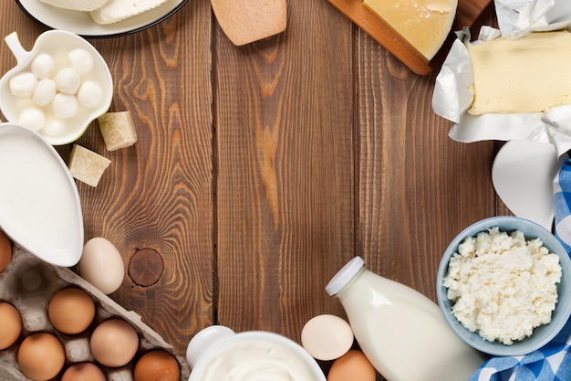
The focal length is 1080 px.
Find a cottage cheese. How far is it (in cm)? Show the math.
Location: (503, 285)
Edges: (448, 269), (556, 300)
Apparent span = sqrt((556 - 448)**2 + (300 - 269)**2) = 112 px
Real span ~ 10.1 cm
Depth = focal length * real span / apparent span = 1080 * 10.1 / 112 = 97.4 cm
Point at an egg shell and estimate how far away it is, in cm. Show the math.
Location: (102, 265)
Edges: (91, 238), (113, 291)
Apparent span = sqrt((113 - 91)**2 + (291 - 238)**2) = 57 px
Real span ~ 5.4 cm
Depth = focal length * real span / apparent span = 1080 * 5.4 / 57 = 102.3 cm
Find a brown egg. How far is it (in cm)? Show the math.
Location: (114, 343)
Edges: (97, 360), (131, 325)
Apparent span = sqrt((131 - 97)**2 + (360 - 325)**2) = 49 px
Real span ~ 4.5 cm
Depth = focal length * real span / apparent span = 1080 * 4.5 / 49 = 99.2 cm
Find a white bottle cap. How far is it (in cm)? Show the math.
Location: (344, 275)
Edges: (327, 292), (361, 258)
Apparent span = sqrt((361 - 327)**2 + (292 - 258)**2) = 48 px
Real span ~ 4.4 cm
Depth = focal length * real span / apparent span = 1080 * 4.4 / 48 = 99.0 cm
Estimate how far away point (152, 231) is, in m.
1.06
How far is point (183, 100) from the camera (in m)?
1.07
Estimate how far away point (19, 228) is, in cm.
98.2
